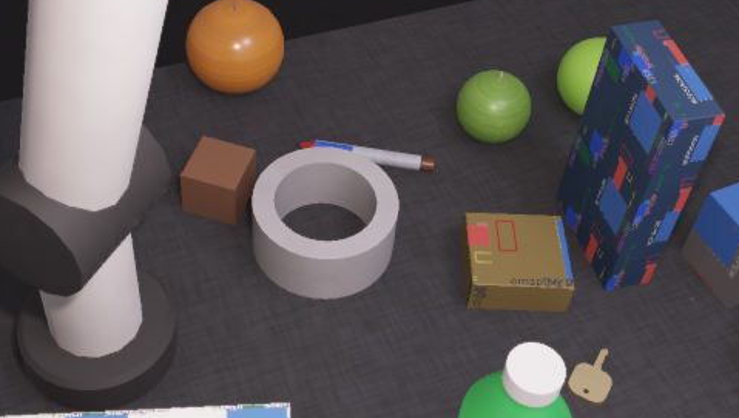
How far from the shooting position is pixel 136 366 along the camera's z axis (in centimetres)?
68.4

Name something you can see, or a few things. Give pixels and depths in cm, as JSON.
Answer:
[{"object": "marker", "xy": [381, 156], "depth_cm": 85.3}, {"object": "box", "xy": [516, 262], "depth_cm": 76.9}]

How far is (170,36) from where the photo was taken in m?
1.881

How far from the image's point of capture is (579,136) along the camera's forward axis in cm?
79.2

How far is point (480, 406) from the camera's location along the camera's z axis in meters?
0.567

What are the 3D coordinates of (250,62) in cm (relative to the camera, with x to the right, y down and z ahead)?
(-9.8, -12.1, 85.3)

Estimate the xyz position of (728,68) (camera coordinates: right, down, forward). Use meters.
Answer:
(0.332, -0.130, 0.974)

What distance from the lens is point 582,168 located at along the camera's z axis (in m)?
0.797

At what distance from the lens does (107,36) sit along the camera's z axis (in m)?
0.451

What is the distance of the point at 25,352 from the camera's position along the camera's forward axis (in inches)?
26.98

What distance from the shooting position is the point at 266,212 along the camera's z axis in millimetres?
759
